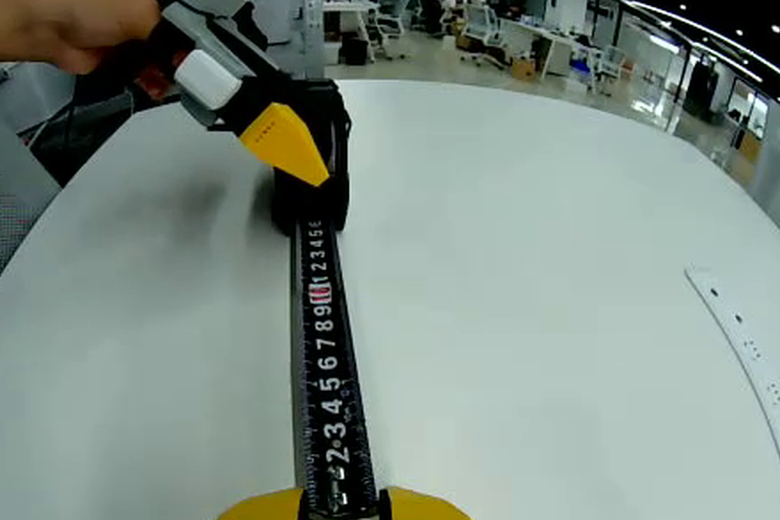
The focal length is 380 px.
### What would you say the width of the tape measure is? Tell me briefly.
Probably around 24 mm.

